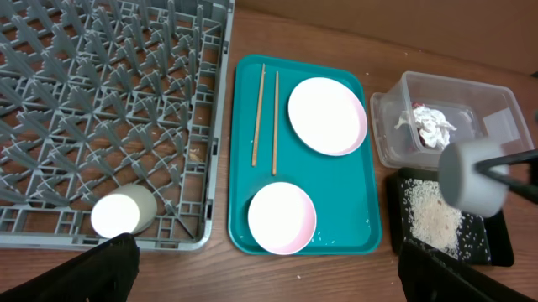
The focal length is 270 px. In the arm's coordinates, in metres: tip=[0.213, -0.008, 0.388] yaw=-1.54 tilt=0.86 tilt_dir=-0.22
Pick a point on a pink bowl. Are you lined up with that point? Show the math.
Pink bowl: at (282, 218)
Where the gripper would land if lowered vertically: (202, 253)
Offset right in the picture: about 0.131 m
Offset up in the picture: about 0.059 m
Picture right, in the arm's axes = (cos(yaw), sin(yaw)) = (cos(-1.54), sin(-1.54)) = (0.031, -1.000)
Picture up, in the arm's axes = (-sin(yaw), cos(yaw)) = (1.000, 0.031)
Move = offset right * picture right + offset up * picture up = 0.131 * (0.031, -1.000) + 0.059 * (1.000, 0.031) = (0.063, -0.129) m
Goal = tip + move = (0.213, -0.008) + (0.063, -0.129) = (0.276, -0.137) m
Distance to move = sqrt(0.063^2 + (-0.129)^2) = 0.144 m
Lined up (within 0.02 m)? 0.144 >= 0.02, so no
